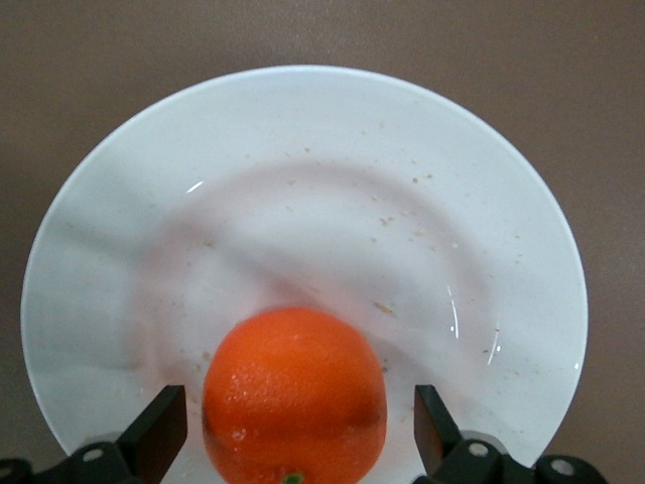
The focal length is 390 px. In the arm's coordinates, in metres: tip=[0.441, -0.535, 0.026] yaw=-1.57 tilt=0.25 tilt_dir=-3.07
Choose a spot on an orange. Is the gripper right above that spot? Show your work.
Orange: pixel (294, 394)
Where the gripper would land: (301, 394)
Offset right in the image ≈ 0.000 m
Offset up in the image ≈ 0.021 m
Image right, in the arm's axes = (cos(yaw), sin(yaw)) = (cos(-1.57), sin(-1.57)) = (0.001, -1.000)
Image up, in the arm's axes = (-sin(yaw), cos(yaw)) = (1.000, 0.001)
Move = offset right × image right + offset up × image up = 0.000 × (0.001, -1.000) + 0.021 × (1.000, 0.001) = (0.021, 0.000) m
Target = tip + move = (0.441, -0.535) + (0.021, 0.000) = (0.462, -0.535) m
Length of the move = √(0.021² + 0.000²) = 0.021 m
Lined up (within 0.02 m)? 0.021 ≥ 0.02, so no
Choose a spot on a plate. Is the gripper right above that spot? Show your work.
Plate: pixel (333, 182)
Where the gripper would land: (301, 394)
Offset right in the image ≈ 0.016 m
Offset up in the image ≈ 0.085 m
Image right, in the arm's axes = (cos(yaw), sin(yaw)) = (cos(-1.57), sin(-1.57)) = (0.001, -1.000)
Image up, in the arm's axes = (-sin(yaw), cos(yaw)) = (1.000, 0.001)
Move = offset right × image right + offset up × image up = 0.016 × (0.001, -1.000) + 0.085 × (1.000, 0.001) = (0.085, -0.016) m
Target = tip + move = (0.441, -0.535) + (0.085, -0.016) = (0.526, -0.551) m
Length of the move = √(0.085² + (-0.016)²) = 0.086 m
Lined up (within 0.02 m)? 0.086 ≥ 0.02, so no
